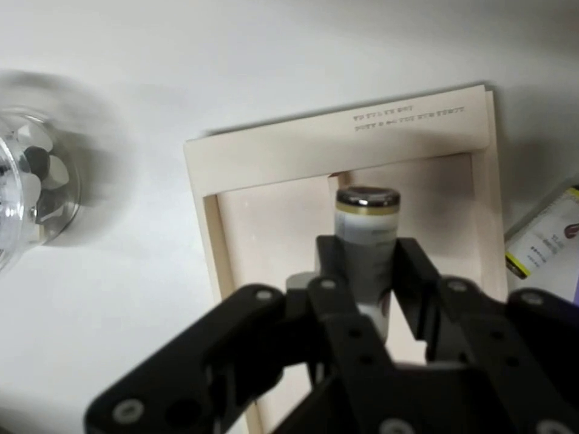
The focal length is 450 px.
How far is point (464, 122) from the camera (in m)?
0.25
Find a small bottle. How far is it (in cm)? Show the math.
Position in the image: (575, 210)
Edges: (548, 205), (575, 236)
Size in the image = √((575 - 548)² + (236 - 205)²) = 41 px
Real size ≈ 2.3 cm
Depth = focal length · real size / size in the image = 450 · 2.3 / 41 = 25.2 cm
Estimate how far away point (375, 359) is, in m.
0.09
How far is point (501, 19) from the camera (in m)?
0.27
